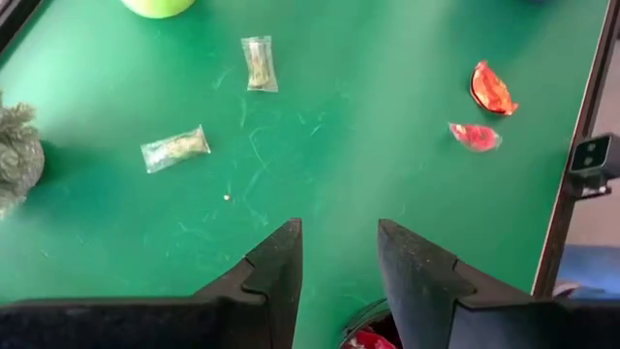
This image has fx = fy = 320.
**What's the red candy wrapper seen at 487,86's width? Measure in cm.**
4.1 centimetres

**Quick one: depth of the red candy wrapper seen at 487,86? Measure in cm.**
39.5 centimetres

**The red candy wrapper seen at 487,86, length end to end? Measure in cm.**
6.8 centimetres

